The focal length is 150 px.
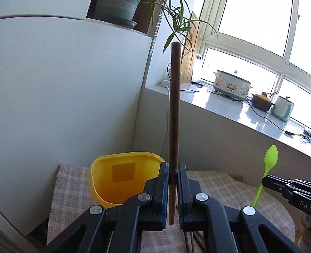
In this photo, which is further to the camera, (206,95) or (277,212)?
(206,95)

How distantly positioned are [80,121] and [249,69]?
1219 mm

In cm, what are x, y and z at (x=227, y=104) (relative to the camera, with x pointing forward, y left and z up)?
(70.1, -35.6, 11.2)

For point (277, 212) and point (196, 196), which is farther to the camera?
point (277, 212)

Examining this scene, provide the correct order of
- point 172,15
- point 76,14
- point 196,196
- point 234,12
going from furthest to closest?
1. point 234,12
2. point 172,15
3. point 76,14
4. point 196,196

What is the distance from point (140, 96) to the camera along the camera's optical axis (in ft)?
2.03

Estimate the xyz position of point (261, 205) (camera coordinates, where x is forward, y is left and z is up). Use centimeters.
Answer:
(36.2, -33.5, -25.7)

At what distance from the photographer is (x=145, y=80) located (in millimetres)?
586

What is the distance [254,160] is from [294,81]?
958 millimetres

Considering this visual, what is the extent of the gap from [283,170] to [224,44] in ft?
3.29

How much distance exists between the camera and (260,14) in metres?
0.77

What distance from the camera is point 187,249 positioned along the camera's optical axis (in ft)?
0.79

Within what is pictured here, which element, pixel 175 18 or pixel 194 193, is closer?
pixel 194 193

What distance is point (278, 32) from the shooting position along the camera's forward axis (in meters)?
0.75

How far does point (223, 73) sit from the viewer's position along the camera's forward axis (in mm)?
868

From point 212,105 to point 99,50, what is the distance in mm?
470

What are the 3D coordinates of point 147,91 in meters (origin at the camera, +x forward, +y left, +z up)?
(0.598, 0.032, 0.138)

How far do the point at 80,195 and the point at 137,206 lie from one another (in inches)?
12.74

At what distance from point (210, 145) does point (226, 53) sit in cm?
90.8

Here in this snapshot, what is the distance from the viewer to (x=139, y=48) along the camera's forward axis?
47.3 cm

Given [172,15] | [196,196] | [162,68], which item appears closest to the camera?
[196,196]

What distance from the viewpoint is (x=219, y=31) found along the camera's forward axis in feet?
3.24

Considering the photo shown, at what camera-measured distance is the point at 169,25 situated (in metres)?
0.52
